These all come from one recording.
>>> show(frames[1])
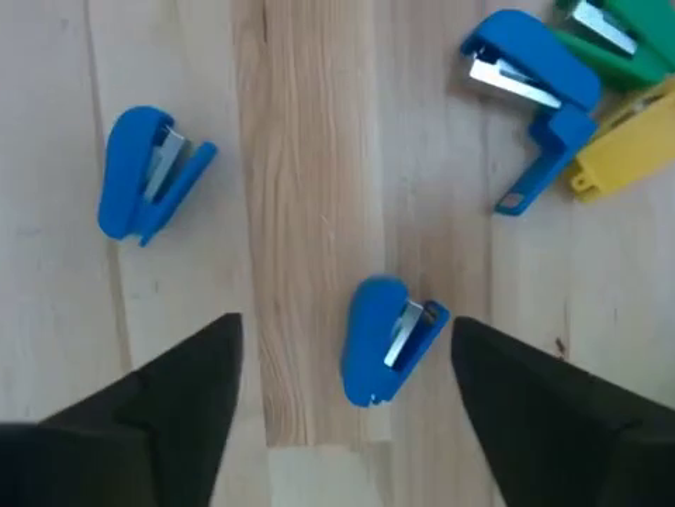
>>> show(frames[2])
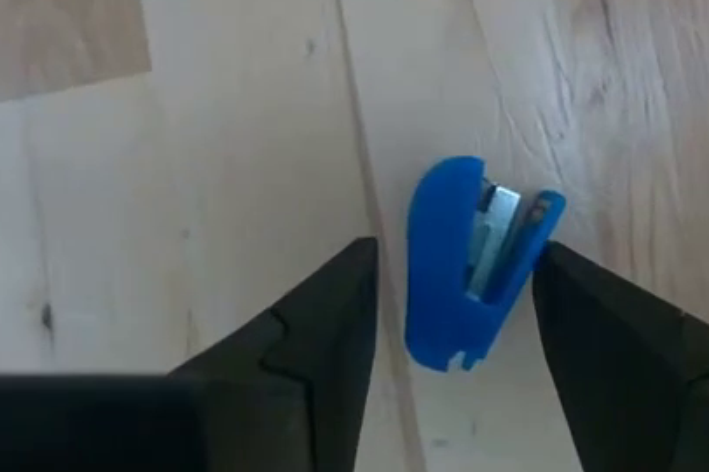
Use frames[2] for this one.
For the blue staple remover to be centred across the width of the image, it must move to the left.
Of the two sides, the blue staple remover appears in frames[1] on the right.
